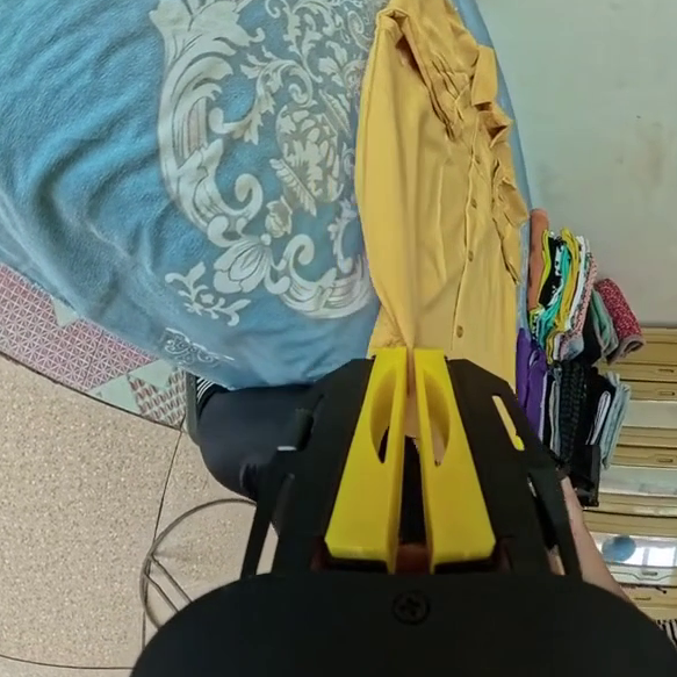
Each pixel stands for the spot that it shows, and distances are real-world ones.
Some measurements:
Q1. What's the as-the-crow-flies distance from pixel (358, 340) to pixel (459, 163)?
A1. 32 cm.

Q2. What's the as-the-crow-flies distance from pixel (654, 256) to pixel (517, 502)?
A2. 152 cm.

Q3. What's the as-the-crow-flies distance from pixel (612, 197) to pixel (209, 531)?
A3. 154 cm.

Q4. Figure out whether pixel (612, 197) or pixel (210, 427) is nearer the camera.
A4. Pixel (210, 427).

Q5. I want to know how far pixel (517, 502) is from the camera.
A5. 6 cm.

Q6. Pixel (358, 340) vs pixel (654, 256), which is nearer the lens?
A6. Pixel (358, 340).

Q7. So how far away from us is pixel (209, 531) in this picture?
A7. 64 cm.

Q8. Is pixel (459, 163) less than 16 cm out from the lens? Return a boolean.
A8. False

